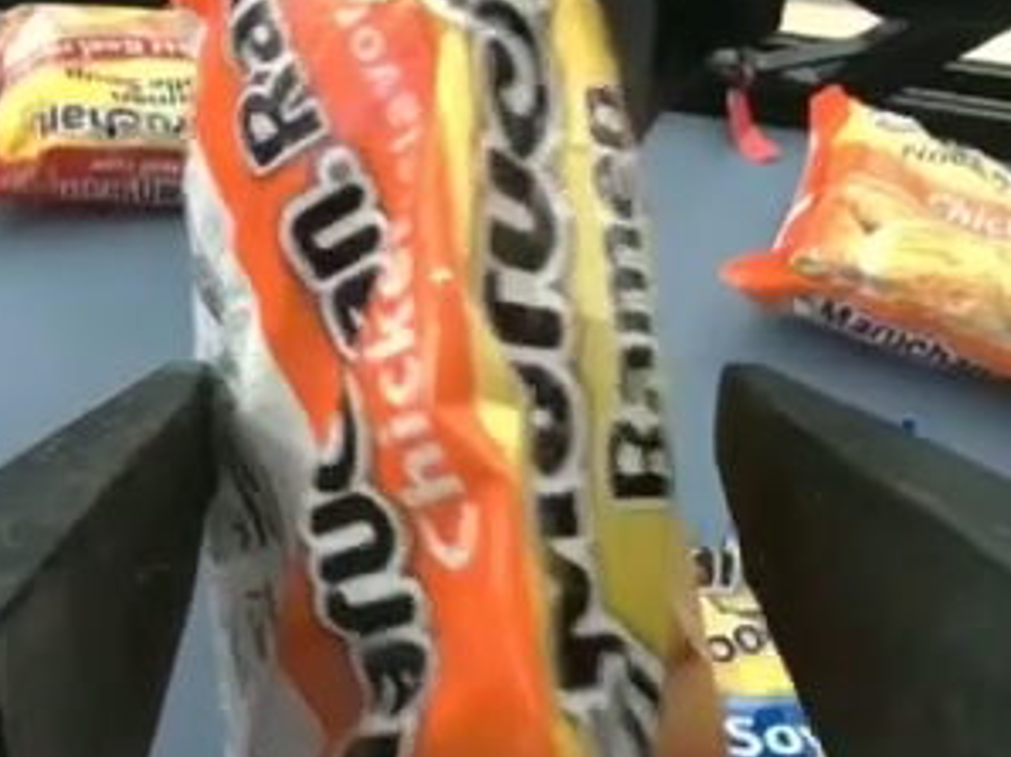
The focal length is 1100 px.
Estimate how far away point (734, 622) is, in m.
0.234
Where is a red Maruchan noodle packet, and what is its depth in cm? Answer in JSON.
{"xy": [469, 677], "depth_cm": 7.5}
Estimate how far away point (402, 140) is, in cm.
8.7
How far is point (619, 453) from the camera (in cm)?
8.3
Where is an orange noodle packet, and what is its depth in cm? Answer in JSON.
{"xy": [995, 280], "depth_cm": 33.6}
